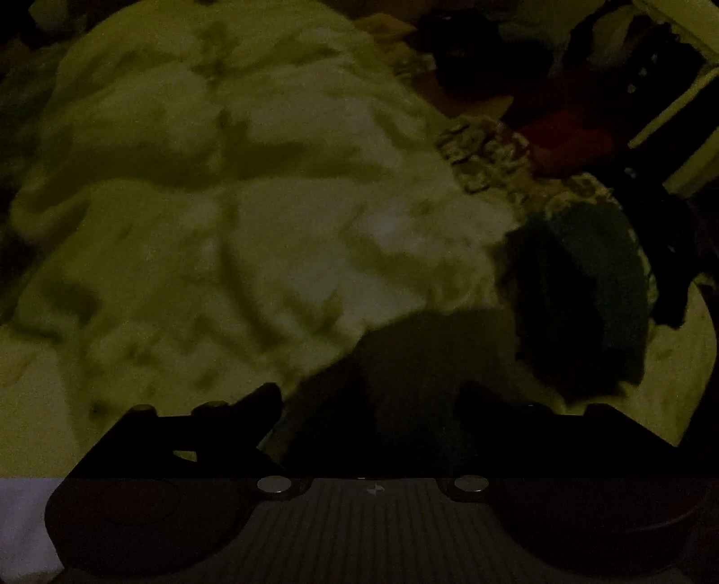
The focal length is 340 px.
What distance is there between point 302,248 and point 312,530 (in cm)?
31.1

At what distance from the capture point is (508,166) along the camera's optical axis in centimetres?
56.8

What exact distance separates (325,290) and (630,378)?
0.369m

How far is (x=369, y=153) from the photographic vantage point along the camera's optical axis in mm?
453

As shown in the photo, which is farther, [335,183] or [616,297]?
[335,183]

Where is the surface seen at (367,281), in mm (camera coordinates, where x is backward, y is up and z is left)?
(-338, 24, 12)

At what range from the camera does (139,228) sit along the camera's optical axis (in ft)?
0.972

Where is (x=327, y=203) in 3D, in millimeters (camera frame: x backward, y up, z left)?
(-372, 117, 59)

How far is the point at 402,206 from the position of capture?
403 mm

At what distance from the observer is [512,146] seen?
56.7 centimetres

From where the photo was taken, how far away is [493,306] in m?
0.381

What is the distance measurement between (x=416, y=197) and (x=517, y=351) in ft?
0.764

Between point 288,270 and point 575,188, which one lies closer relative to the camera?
point 288,270

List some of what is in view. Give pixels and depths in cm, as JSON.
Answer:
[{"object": "dark green folded garment", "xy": [593, 279], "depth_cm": 31.9}, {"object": "rumpled pale quilted bedspread", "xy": [270, 216], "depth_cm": 34.2}]

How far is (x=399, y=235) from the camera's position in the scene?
371mm

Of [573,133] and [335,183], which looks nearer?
[335,183]

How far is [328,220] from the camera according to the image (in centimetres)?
35.7

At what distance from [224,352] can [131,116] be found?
0.326m
